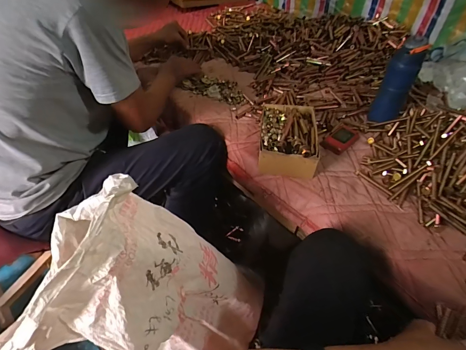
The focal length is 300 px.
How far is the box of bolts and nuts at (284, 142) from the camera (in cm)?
71.9
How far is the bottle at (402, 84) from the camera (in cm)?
76.1
